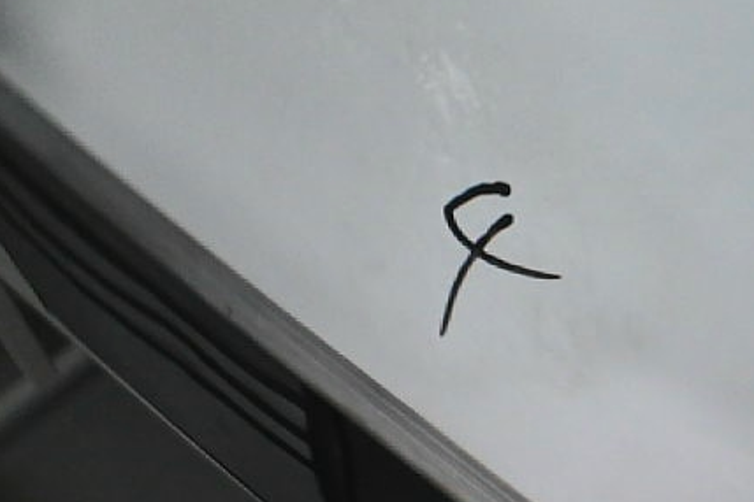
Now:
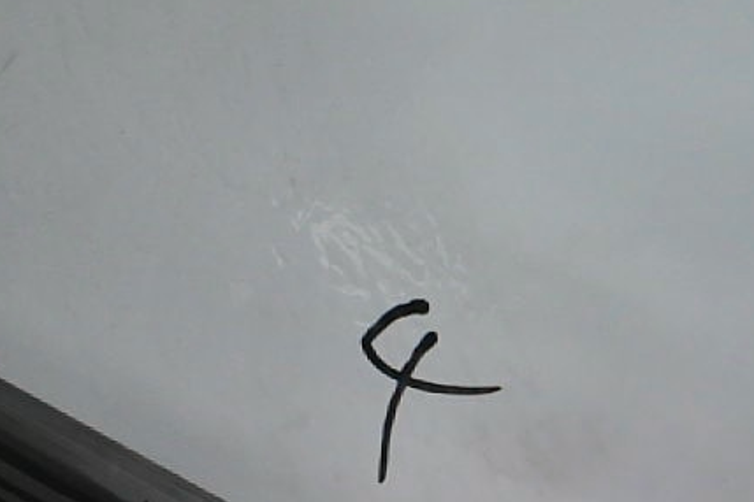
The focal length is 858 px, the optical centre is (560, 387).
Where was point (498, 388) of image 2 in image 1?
[558, 276]
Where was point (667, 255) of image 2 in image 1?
[734, 189]
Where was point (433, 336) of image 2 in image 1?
[509, 218]
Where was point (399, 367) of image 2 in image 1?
[474, 239]
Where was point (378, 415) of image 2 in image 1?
[448, 277]
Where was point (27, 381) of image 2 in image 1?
[129, 178]
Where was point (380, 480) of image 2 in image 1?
[441, 334]
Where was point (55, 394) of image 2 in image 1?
[155, 195]
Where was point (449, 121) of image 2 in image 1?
[561, 21]
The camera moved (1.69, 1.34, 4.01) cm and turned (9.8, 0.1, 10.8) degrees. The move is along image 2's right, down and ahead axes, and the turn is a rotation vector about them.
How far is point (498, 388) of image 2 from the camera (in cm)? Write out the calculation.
In image 1: (558, 276)
Lens distortion: small
Corrected for the turn = (558, 276) rotated by (-9.8, -0.1, -10.8) degrees = (550, 425)
Shift in x = 550 - 498 = 52 px
Pixels from centre = 550 - 560 = -10 px
Depth = (focal length * move right - pixels from centre * move ahead) / shift = (858 * 1.69 - (-10) * 4.01) / 52 = (1450.02 - (-40.1)) / 52 = 1490.12 / 52 = 28.7 cm
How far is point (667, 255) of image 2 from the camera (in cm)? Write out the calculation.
In image 1: (734, 189)
Lens distortion: small
Corrected for the turn = (734, 189) rotated by (-9.8, -0.1, -10.8) degrees = (702, 310)
Shift in y = 310 - 255 = 55 px
Pixels from centre = 310 - 387 = -77 px
Depth = (focal length * move down - pixels from centre * move ahead) / shift = (858 * 1.34 - (-77) * 4.01) / 55 = (1149.72 - (-308.77)) / 55 = 1458.49 / 55 = 26.5 cm
